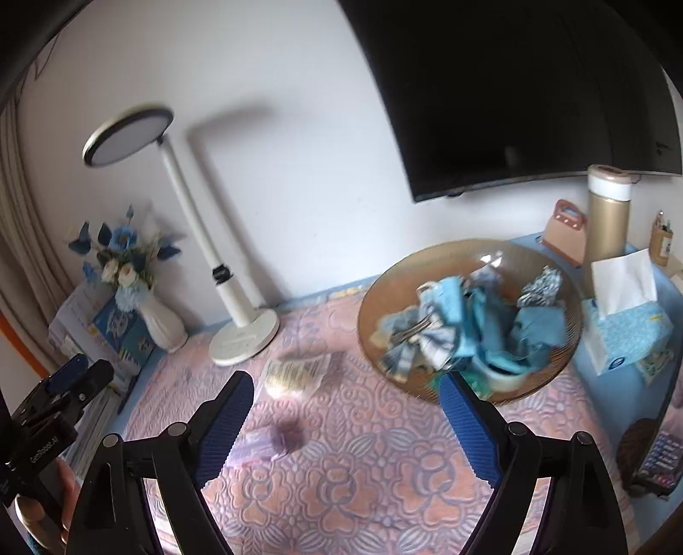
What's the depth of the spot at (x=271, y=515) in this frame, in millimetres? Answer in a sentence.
The distance between the lens and the spot at (x=271, y=515) is 210 mm.

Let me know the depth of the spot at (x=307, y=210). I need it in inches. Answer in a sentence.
The z-distance from the camera to the spot at (x=307, y=210) is 17.9 in.

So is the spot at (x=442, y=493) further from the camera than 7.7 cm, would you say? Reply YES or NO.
YES

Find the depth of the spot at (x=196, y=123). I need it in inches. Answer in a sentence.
The estimated depth of the spot at (x=196, y=123) from the camera is 13.5 in.

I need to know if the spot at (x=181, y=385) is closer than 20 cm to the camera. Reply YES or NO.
NO

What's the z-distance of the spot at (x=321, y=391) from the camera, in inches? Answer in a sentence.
In camera coordinates, the spot at (x=321, y=391) has a depth of 13.3 in.

